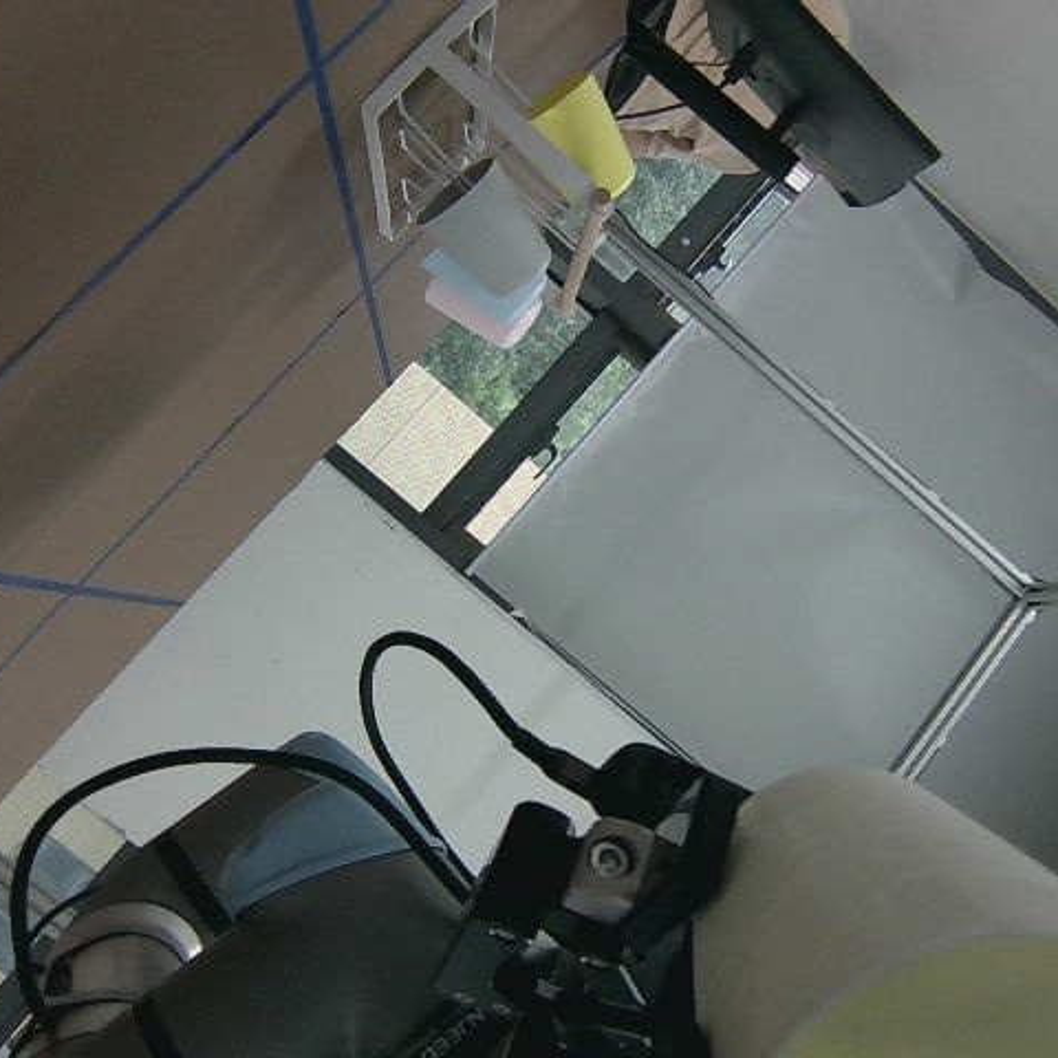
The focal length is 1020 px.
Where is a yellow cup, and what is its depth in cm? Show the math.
Position in the image: (576, 120)
Edge pixels: (553, 90), (634, 171)
Size in the image = sqrt((634 - 553)**2 + (171 - 90)**2) = 115 px
Actual size ~ 8.6 cm
Depth = focal length * actual size / size in the image = 1020 * 8.6 / 115 = 76.3 cm
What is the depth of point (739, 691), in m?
2.782
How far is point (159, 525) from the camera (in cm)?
100.5
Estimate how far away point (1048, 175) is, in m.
2.688
